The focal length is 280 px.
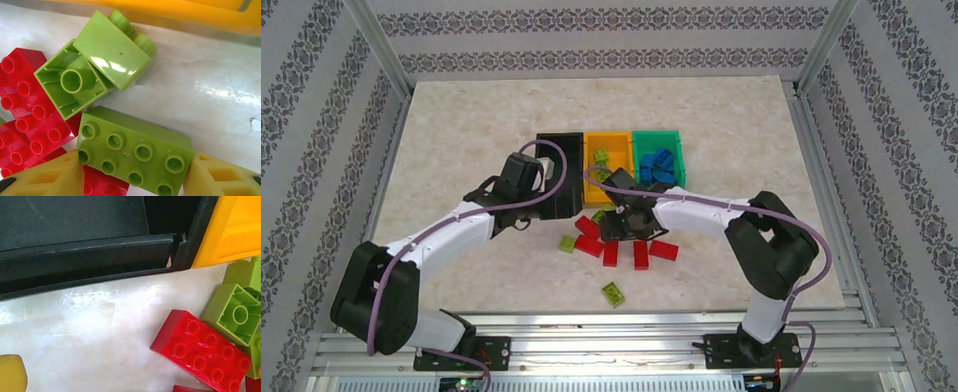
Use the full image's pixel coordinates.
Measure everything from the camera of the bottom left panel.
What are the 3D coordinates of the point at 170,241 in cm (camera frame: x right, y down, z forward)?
(2.1, -2.8, 14.6)

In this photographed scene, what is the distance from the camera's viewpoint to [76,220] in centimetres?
17.3

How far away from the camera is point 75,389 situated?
17.5 cm

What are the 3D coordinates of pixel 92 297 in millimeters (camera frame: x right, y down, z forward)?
(-23, 2, 178)

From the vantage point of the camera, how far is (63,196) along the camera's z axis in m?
0.170

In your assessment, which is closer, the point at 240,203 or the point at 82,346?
the point at 82,346

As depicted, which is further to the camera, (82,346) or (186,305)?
(186,305)

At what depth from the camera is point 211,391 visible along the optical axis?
200 mm

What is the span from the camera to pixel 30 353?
16.8 cm

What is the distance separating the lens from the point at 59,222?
0.170 metres

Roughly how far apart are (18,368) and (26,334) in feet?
0.239

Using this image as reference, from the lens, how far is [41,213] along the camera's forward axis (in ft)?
0.547

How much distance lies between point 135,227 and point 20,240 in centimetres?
7.0

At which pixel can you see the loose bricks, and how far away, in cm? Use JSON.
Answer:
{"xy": [202, 349], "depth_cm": 18.1}

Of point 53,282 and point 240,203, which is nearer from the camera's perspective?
point 53,282

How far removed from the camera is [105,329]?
18.1 cm

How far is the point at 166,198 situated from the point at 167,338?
0.282ft

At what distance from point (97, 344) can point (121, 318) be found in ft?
0.070
